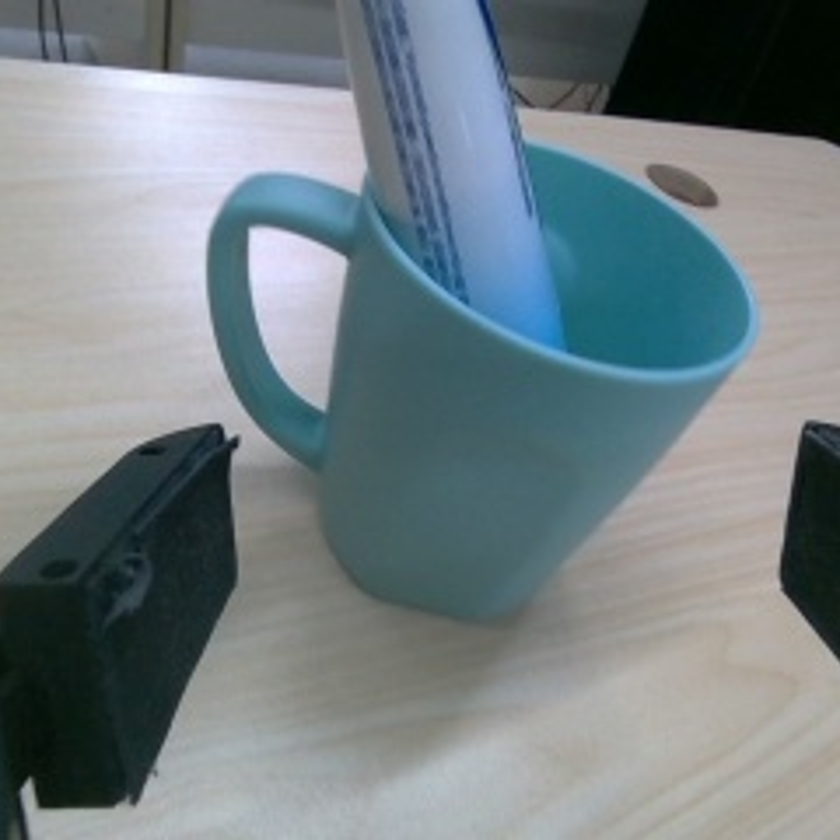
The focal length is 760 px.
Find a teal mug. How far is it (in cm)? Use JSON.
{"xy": [481, 439], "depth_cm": 14.6}
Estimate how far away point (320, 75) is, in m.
1.808
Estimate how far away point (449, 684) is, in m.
0.192
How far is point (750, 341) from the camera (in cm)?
14.9
